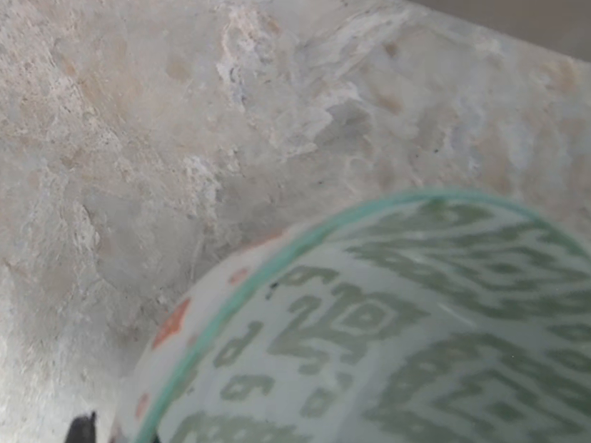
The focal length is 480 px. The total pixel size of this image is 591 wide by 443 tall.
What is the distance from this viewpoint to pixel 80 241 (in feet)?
0.476

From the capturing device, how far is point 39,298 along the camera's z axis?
14.1 cm

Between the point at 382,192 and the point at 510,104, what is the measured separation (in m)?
0.051

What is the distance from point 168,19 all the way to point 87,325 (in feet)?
0.328

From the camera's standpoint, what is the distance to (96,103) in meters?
0.147

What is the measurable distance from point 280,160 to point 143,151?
4.5 cm

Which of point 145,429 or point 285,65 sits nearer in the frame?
point 145,429

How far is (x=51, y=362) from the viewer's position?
0.142 meters

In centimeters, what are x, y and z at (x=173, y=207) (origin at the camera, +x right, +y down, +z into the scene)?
(-3.9, -0.4, 15.5)

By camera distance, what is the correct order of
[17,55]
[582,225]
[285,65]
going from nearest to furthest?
[17,55] < [285,65] < [582,225]

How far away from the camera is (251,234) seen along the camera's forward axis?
0.163m

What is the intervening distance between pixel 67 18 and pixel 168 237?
79 mm

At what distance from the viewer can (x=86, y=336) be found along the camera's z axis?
0.477 feet

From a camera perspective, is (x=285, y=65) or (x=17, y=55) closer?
(x=17, y=55)

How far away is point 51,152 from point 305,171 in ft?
0.278

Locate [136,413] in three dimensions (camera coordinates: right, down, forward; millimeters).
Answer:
(-23, 27, 71)

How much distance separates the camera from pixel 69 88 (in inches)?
5.67

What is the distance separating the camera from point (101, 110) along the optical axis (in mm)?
148

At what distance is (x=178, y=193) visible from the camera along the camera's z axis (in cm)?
15.5

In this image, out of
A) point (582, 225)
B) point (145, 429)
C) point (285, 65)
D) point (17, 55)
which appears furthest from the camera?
point (582, 225)

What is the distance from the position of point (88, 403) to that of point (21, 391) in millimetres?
22

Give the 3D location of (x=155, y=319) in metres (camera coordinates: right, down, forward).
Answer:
(-0.044, 0.030, 0.152)

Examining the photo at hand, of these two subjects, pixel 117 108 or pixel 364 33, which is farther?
pixel 364 33
